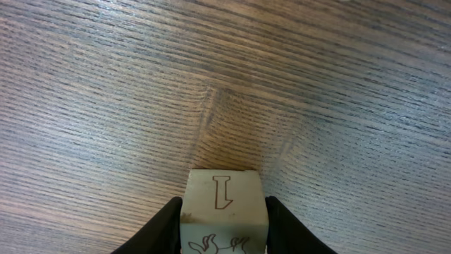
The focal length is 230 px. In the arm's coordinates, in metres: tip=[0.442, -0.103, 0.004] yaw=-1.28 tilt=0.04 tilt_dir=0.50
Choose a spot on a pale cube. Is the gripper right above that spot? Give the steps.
Pale cube: pixel (225, 204)
Where the gripper would land: (224, 208)
Offset right in the picture ≈ 0.001 m
Offset up in the picture ≈ 0.009 m
Picture right, in the arm's axes = (cos(yaw), sin(yaw)) = (cos(-1.28), sin(-1.28)) = (0.287, -0.958)
Picture up, in the arm's axes = (-sin(yaw), cos(yaw)) = (0.958, 0.287)
Move = offset right · picture right + offset up · picture up = 0.001 · (0.287, -0.958) + 0.009 · (0.958, 0.287) = (0.009, 0.002) m
Target = tip + move = (0.442, -0.103) + (0.009, 0.002) = (0.451, -0.101) m
Distance to move = √(0.009² + 0.002²) = 0.009 m
Lined up (within 0.02 m)? 0.009 < 0.02, so yes
